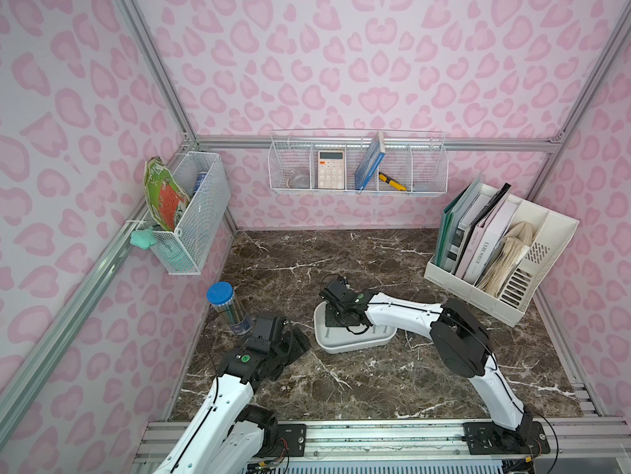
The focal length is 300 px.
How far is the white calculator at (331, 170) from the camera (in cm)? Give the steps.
Endpoints: (331, 150), (331, 189)
Real size ≈ 12.7 cm
Apparent size = 189 - 150 = 39 px
Depth = focal length * real size / apparent size = 300 * 12.7 / 39 = 97.7 cm
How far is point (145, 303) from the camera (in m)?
0.785
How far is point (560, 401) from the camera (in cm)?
81.1
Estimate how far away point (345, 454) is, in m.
0.731
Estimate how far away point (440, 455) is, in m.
0.730
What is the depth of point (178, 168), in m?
0.849
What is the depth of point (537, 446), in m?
0.730
